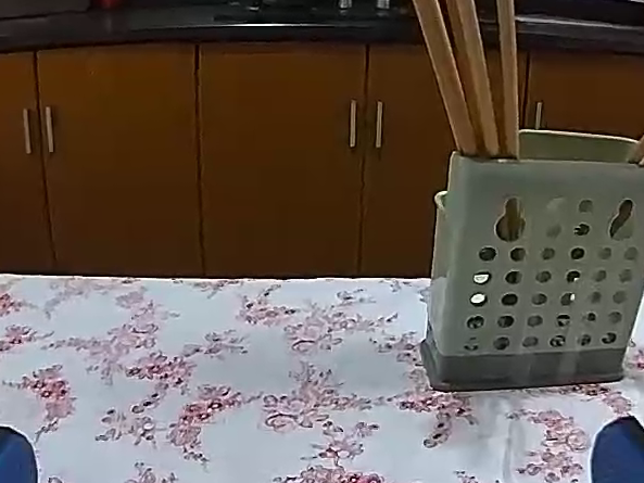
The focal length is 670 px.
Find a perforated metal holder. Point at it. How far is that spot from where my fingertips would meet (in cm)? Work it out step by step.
Where the fingertips would meet: pixel (314, 411), depth ≈ 13.1 cm
Perforated metal holder: pixel (543, 253), depth ≈ 35.7 cm
Forward = object depth − fingertip depth = 35.7 − 13.1 = 22.6 cm
Right of the fingertips ≈ 12.7 cm
Down from the fingertips ≈ -2.5 cm
Total distance = √(forward² + right² + down²) = √(22.6² + 12.7² + (-2.5)²) = 26.0 cm
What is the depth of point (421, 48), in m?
1.458
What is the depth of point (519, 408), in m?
0.368
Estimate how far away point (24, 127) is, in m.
1.465
